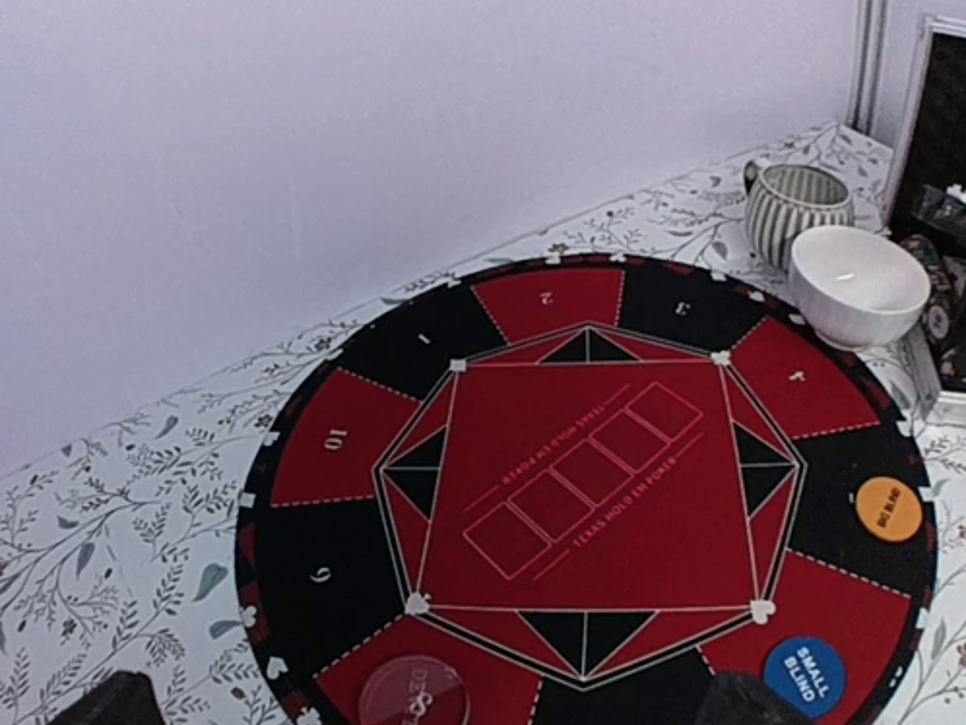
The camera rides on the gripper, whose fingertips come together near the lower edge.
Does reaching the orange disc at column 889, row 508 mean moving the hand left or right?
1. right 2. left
1.
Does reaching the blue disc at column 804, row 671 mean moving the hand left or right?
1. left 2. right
2.
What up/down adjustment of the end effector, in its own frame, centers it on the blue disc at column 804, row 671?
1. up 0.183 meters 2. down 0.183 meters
2.
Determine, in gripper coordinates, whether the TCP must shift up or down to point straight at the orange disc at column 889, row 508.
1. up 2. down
2.
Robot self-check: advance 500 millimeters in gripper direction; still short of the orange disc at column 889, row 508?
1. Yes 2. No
2.
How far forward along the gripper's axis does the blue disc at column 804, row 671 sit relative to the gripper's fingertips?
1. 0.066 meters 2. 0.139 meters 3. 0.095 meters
2.
